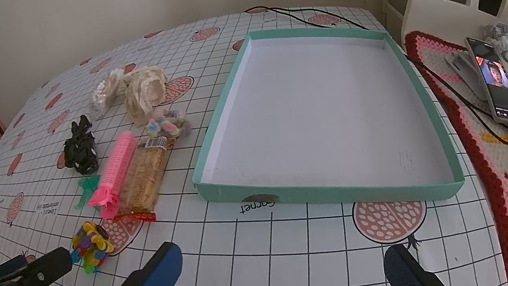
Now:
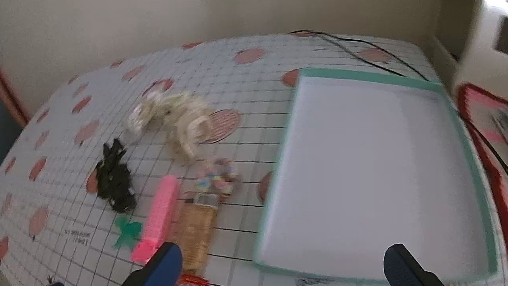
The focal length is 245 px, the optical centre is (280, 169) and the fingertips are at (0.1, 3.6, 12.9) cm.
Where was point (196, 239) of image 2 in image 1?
[144, 175]
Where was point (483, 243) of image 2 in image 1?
[444, 160]
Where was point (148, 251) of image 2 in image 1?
[103, 195]
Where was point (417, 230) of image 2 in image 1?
[366, 151]
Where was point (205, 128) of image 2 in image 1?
[159, 90]
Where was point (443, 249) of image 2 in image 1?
[399, 168]
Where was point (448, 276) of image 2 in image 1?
[410, 190]
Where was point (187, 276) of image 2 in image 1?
[137, 213]
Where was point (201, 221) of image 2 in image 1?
[150, 160]
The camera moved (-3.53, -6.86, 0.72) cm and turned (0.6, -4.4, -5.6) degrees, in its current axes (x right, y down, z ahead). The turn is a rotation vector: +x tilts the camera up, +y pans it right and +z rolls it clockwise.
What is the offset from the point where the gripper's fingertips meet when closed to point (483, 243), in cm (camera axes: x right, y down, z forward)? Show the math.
Same point in image 1: (444, 160)
Lens distortion: too large to triangulate
Estimated depth ≈ 18.1 cm
Right of the camera ≈ 21.1 cm
Down from the camera ≈ 7.7 cm
Offset = (right, down, depth) − fingertips = (21.1, 7.7, 18.1) − (0.1, 3.6, 12.9) = (21.0, 4.1, 5.2) cm
Is that point where the fingertips would close? no
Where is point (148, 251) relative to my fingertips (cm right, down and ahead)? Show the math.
Same point in image 1: (103, 195)
Lens distortion: too large to triangulate
Estimated depth ≈ 20.0 cm
Right of the camera ≈ -12.6 cm
Down from the camera ≈ 7.8 cm
Offset = (right, down, depth) − fingertips = (-12.6, 7.8, 20.0) − (0.1, 3.6, 12.9) = (-12.7, 4.2, 7.1) cm
Is that point where the fingertips would close? no
